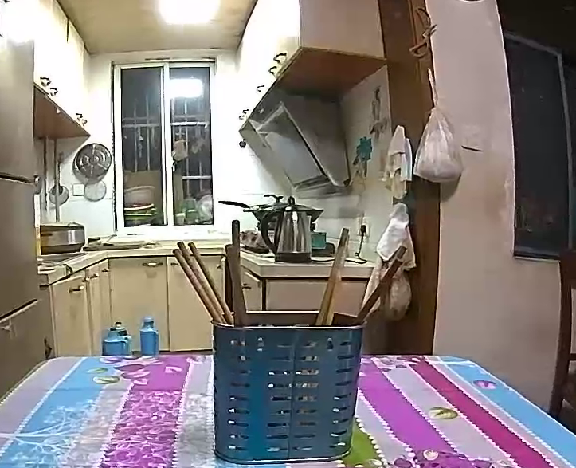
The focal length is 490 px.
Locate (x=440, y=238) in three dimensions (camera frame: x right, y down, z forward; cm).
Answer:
(54.4, -0.4, 171.0)

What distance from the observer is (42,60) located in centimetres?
216.0

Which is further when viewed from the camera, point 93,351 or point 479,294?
point 93,351

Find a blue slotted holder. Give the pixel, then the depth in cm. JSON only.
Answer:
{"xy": [288, 395], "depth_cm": 46.1}

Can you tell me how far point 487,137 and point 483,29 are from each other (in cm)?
46.1

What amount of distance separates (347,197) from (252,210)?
20.04 inches

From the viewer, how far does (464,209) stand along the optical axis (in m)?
1.740

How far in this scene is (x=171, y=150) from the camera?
12.429 feet

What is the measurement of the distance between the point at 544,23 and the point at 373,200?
4.191 ft

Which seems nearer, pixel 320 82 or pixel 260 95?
pixel 320 82

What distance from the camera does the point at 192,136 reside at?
383.3 centimetres

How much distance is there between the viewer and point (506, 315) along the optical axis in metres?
1.809

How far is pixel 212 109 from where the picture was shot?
12.600 ft

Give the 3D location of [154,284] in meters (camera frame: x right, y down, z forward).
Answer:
(-0.900, 0.328, 3.222)

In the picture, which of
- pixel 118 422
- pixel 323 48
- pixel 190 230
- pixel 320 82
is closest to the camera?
pixel 118 422

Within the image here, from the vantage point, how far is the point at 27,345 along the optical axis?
3.866ft

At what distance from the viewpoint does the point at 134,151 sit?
12.172 feet

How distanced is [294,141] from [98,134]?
1.662 metres
